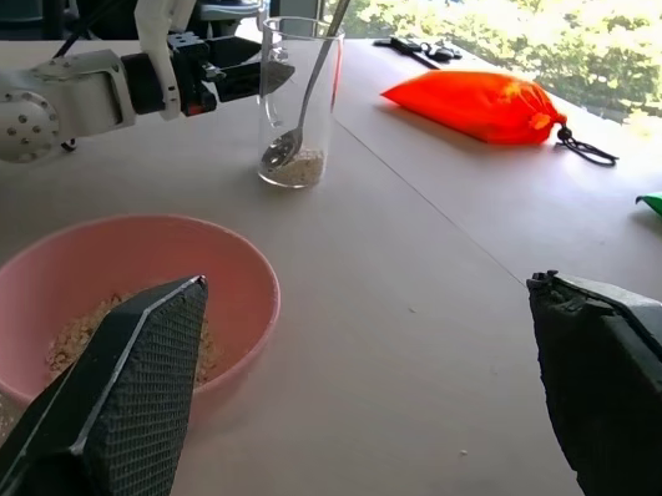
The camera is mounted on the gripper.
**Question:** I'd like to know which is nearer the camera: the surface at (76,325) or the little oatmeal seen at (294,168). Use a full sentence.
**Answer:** Between the surface at (76,325) and the little oatmeal seen at (294,168), the one that comes first in depth is the surface at (76,325).

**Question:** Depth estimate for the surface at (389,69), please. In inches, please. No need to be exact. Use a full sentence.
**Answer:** The distance between the lens and the surface at (389,69) is 30 inches.

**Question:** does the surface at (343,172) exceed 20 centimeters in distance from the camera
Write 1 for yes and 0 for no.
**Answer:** 1

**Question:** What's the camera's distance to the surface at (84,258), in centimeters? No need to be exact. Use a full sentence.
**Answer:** The distance from the camera to the surface at (84,258) is 27 centimeters.

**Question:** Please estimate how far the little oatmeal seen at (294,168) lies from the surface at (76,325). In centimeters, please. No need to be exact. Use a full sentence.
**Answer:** Taking depth into account, the little oatmeal seen at (294,168) and the surface at (76,325) are 23 centimeters apart.

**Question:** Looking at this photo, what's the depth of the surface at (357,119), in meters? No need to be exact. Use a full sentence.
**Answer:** The camera is separated from the surface at (357,119) by 0.59 meters.

